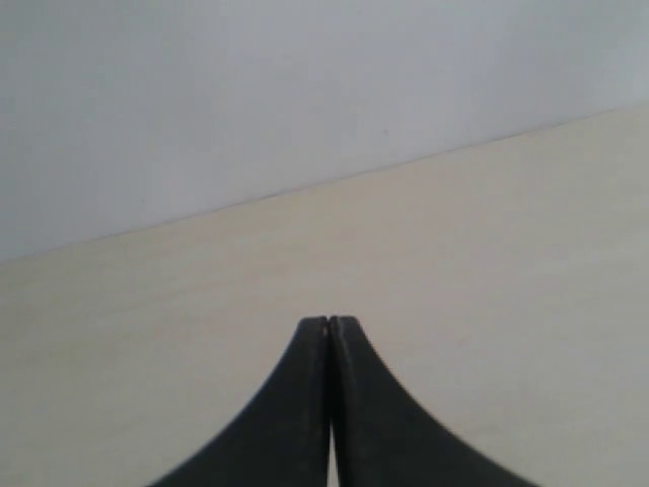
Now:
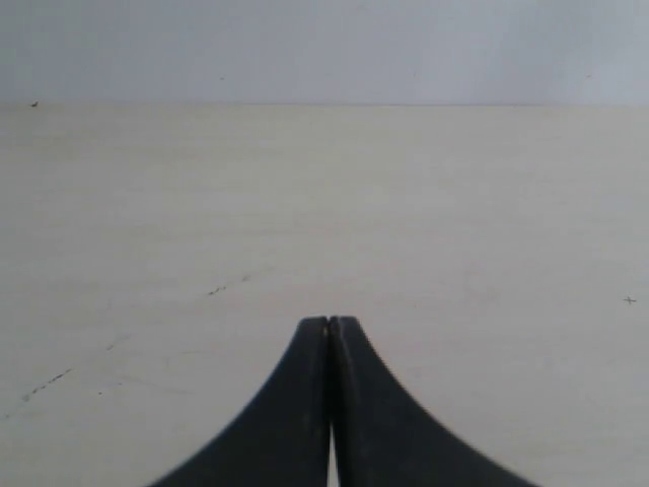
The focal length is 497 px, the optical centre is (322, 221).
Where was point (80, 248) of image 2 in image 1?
out of view
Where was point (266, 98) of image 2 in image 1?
[208, 217]
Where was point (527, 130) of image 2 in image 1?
[548, 200]
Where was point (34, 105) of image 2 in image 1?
out of view
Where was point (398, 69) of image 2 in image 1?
[362, 148]
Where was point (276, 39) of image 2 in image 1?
[195, 156]
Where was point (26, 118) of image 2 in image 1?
out of view
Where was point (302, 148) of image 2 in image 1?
[251, 307]
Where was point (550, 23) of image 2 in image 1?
[558, 45]
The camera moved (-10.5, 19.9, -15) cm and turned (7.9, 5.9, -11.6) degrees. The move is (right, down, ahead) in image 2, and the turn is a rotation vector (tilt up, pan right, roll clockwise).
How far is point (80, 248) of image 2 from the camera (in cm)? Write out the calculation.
Same point in image 1: out of view, so can't triangulate
Depth ≈ 40.9 cm
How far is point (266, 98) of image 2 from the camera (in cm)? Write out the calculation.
Same point in image 1: (208, 217)
Lens distortion: small
Without the rotation = (208, 217) rotated by (-7.9, -5.9, 11.6) degrees = (148, 257)
Disparity in y = 257 - 98 = 159 px
Pixels from centre = 257 - 221 = 36 px
Depth = (focal length × move down - pixels from centre × move ahead) / disparity = (497 × 19.9 - 36 × (-15)) / 159 = (9890.3 - (-540)) / 159 = 10430.3 / 159 = 65.6 cm
